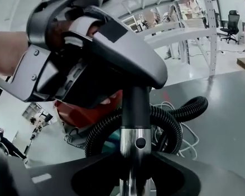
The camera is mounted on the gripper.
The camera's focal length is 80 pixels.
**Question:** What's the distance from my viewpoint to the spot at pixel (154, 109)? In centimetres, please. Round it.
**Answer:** Around 15 centimetres.

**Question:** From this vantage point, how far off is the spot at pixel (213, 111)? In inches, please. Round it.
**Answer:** Around 12 inches.

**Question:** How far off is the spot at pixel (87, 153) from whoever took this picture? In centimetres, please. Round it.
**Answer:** Around 15 centimetres.

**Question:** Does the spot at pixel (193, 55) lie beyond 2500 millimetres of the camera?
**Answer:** No.

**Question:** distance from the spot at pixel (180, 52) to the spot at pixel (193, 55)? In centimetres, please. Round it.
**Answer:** Around 78 centimetres.

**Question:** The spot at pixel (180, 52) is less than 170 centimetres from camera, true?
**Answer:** Yes.

